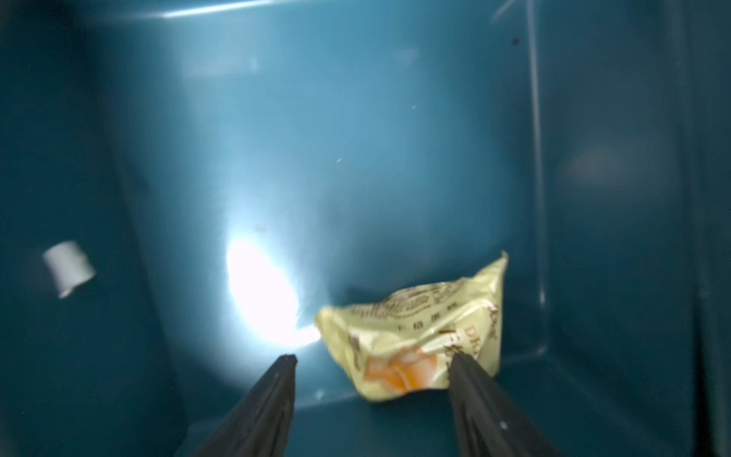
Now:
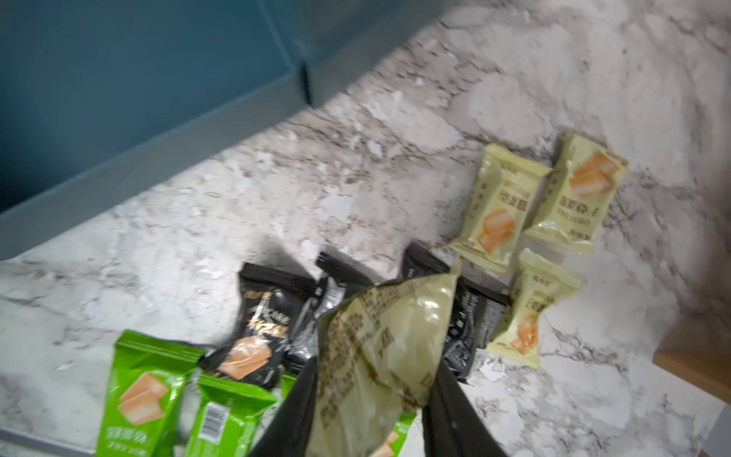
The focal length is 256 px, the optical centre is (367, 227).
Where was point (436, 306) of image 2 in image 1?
moved
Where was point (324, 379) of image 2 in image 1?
moved
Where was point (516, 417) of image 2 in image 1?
out of view
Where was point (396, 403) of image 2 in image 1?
moved
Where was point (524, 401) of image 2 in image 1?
out of view
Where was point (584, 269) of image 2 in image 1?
out of view
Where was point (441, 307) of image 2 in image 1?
moved
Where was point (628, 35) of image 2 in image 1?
out of view
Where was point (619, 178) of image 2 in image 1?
out of view
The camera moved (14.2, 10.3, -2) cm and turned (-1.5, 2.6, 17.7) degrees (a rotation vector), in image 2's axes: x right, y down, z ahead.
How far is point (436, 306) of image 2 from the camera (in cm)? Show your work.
In image 1: it moved, so can't triangulate
Depth ≈ 8.0 cm
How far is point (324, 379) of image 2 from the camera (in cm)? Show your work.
In image 1: it moved, so can't triangulate
Depth ≈ 8.4 cm
